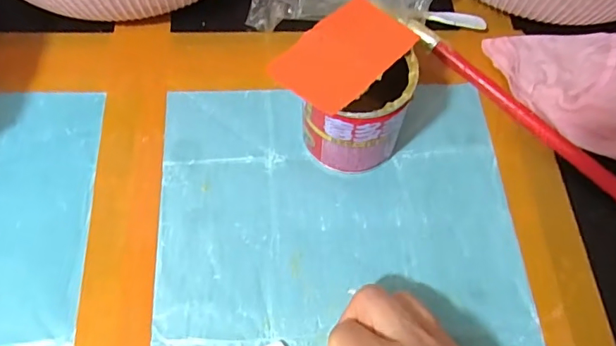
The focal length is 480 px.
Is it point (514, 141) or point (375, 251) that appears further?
point (514, 141)

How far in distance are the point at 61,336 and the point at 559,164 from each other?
1.066ft

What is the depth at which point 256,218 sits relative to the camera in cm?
30.6

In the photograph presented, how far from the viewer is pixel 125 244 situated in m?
0.295

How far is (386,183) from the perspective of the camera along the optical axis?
31.7cm

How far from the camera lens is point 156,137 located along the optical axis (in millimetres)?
328

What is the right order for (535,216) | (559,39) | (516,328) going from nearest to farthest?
(516,328) < (535,216) < (559,39)

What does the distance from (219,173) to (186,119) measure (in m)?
0.049

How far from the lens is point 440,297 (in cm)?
28.3

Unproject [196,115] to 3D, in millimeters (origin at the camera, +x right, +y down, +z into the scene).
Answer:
(-77, -40, 337)

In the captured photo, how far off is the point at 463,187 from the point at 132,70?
0.816 ft

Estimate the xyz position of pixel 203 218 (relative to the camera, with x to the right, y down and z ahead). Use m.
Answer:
(-0.066, 0.029, 0.305)

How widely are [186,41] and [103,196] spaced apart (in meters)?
0.136

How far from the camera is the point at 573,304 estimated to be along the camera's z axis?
0.285 m

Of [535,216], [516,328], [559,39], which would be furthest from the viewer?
[559,39]

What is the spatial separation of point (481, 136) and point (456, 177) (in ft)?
0.124

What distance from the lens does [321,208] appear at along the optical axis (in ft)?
1.013

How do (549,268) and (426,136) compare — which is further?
(426,136)

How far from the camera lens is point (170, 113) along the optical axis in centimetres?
33.8

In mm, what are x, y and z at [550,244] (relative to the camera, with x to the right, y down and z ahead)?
(150, 44, 300)

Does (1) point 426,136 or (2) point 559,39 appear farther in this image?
(2) point 559,39

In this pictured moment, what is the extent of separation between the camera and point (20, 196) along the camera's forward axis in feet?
1.004

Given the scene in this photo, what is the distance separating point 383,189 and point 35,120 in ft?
0.794
